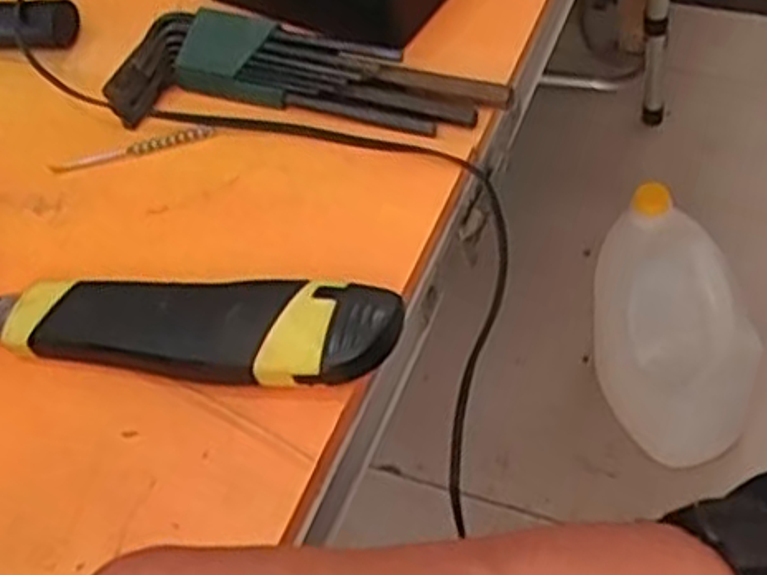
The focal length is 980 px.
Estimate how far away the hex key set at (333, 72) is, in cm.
43.7
